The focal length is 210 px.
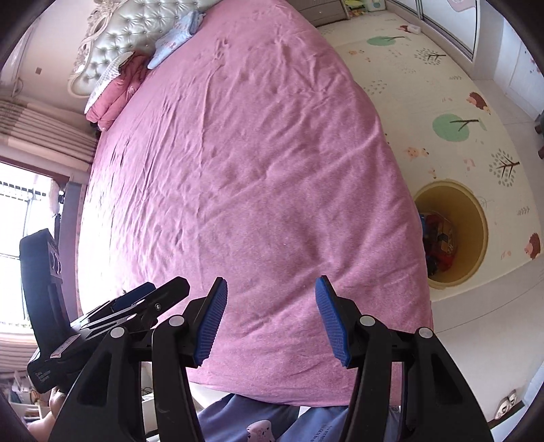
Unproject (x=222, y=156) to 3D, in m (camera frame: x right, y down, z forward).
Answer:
(-0.105, -0.158, 0.431)

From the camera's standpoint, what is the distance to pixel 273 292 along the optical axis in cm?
31.8

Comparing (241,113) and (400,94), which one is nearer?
(241,113)

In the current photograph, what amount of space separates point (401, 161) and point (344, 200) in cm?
63.5

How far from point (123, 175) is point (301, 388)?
98.8cm

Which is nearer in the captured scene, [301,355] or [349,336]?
[349,336]

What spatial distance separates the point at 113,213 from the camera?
29.07 inches

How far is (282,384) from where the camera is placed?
10.33 inches

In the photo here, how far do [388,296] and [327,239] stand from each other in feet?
0.400

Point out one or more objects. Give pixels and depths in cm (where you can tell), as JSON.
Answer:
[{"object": "folded pink blanket", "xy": [115, 88]}, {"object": "bed", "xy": [251, 163], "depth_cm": 38.8}, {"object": "yellow round bin", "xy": [470, 234]}, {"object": "patterned play mat", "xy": [442, 101]}, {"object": "tufted headboard", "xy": [135, 30]}]

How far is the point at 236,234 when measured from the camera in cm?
37.3

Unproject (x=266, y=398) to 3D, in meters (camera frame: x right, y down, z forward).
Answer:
(-0.008, 0.297, 0.275)

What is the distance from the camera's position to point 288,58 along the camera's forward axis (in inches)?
15.58

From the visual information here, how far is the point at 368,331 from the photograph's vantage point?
6.9 centimetres

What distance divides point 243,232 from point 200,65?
741 mm

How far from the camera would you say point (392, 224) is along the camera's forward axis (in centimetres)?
25.6

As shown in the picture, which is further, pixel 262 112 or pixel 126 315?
pixel 262 112

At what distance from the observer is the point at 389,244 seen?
0.252m
